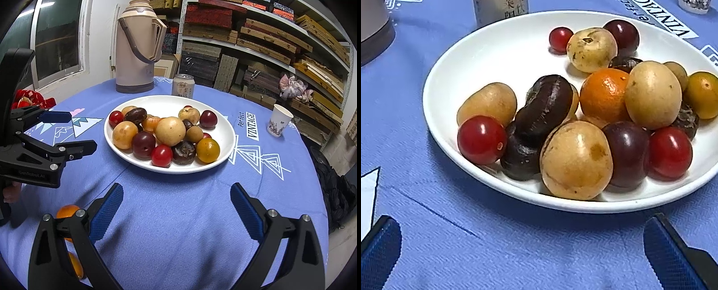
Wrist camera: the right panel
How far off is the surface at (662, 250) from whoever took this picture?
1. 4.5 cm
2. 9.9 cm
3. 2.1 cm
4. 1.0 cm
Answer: 2
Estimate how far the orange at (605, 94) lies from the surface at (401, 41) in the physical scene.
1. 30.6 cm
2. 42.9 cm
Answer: 1
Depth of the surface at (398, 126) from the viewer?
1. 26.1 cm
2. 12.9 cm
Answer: 1
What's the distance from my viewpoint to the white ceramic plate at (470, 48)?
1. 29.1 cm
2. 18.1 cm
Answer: 1
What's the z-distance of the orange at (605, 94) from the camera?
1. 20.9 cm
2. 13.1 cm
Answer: 1
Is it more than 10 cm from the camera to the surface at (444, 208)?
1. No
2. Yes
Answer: 2
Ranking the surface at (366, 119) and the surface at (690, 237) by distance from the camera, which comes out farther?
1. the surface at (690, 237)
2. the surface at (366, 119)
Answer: 2
